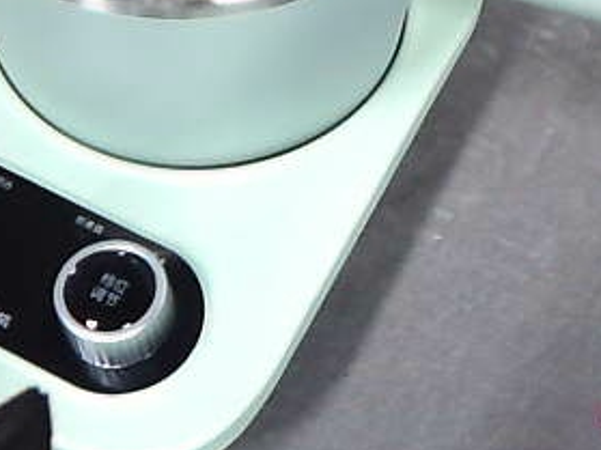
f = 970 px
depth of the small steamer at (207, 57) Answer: 10.7 inches
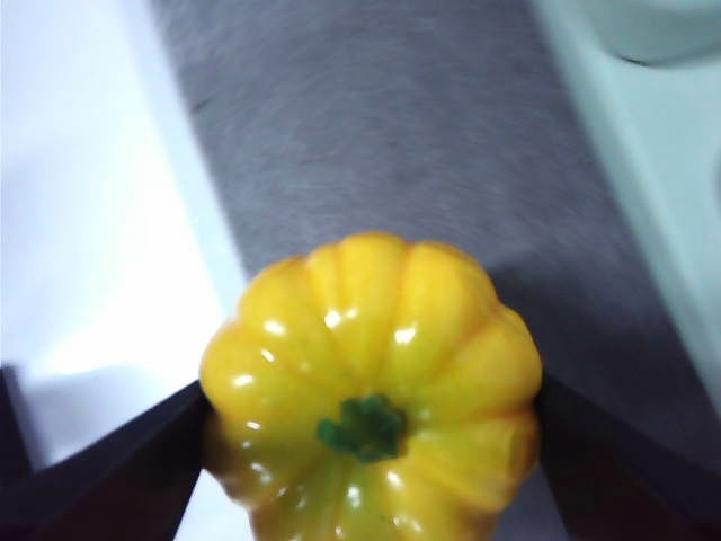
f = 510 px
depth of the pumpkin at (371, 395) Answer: 4.1 inches
